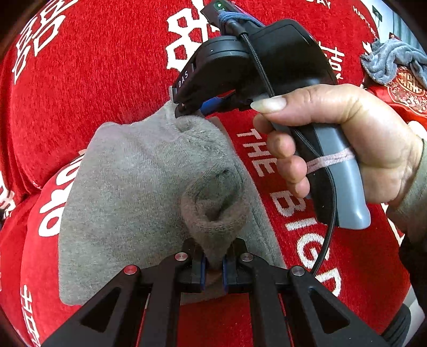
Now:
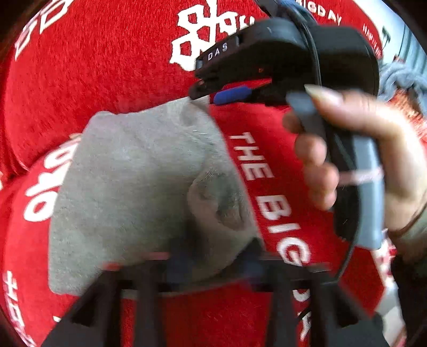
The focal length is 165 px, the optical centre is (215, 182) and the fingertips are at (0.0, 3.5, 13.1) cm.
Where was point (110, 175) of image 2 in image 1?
[116, 184]
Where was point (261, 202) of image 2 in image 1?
[275, 198]
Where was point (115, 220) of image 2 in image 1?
[123, 228]
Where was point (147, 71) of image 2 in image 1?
[145, 80]
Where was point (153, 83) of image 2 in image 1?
[153, 91]
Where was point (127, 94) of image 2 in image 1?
[128, 104]
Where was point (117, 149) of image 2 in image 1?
[121, 158]
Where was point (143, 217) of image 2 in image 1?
[151, 224]
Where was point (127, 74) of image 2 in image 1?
[126, 86]
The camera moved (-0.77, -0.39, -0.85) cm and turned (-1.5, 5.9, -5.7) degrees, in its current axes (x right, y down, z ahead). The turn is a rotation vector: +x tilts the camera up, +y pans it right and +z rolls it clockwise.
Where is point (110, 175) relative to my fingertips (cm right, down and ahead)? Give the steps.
Same point in image 1: (116, 184)
Lens distortion: too large to triangulate
Depth by eye ≈ 16.0 cm
Right of the camera ≈ -11.8 cm
Down from the camera ≈ -0.8 cm
Offset = (right, down, depth) − fingertips = (-11.8, -0.8, 16.0) − (0.0, 3.5, 13.1) = (-11.8, -4.3, 2.9) cm
Between the fingers? no
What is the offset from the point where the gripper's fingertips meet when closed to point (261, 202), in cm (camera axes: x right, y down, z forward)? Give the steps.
Same point in image 1: (275, 198)
Lens distortion: small
With the camera's turn undone = (275, 198) rotated by (1.5, -5.9, 5.7) degrees = (255, 198)
Disparity in x = 255 − 261 = -6 px, too small to triangulate
Depth by eye ≈ 16.8 cm
Right of the camera ≈ 4.9 cm
Down from the camera ≈ 2.1 cm
Offset = (right, down, depth) − fingertips = (4.9, 2.1, 16.8) − (0.0, 3.5, 13.1) = (4.9, -1.4, 3.7) cm
Between the fingers? no
